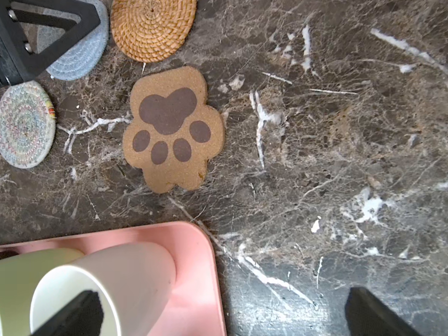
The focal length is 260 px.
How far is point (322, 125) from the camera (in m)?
0.231
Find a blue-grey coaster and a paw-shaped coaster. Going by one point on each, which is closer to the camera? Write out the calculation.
Blue-grey coaster: at (73, 66), depth ≈ 30.9 cm
Paw-shaped coaster: at (175, 132), depth ≈ 26.9 cm
Compare the depths: 26.9 < 30.9
Closer: paw-shaped coaster
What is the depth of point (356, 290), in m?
0.091
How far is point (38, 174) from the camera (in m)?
0.332
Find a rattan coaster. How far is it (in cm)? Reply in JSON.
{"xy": [154, 2], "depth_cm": 28.1}
